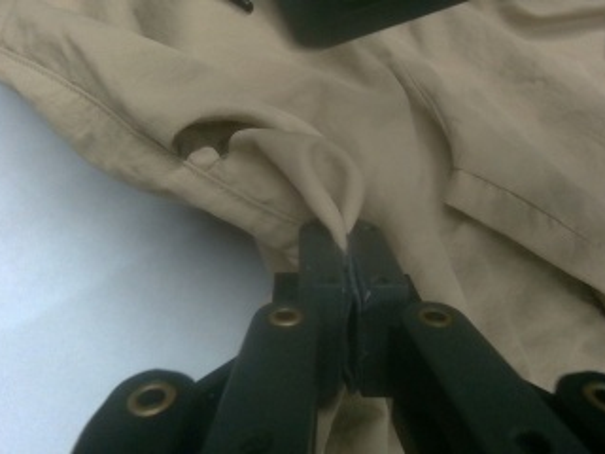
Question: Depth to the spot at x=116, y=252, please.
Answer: 0.162 meters

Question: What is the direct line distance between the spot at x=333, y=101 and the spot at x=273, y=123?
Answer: 0.101 meters

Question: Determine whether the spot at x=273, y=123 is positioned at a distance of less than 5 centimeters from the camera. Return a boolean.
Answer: False

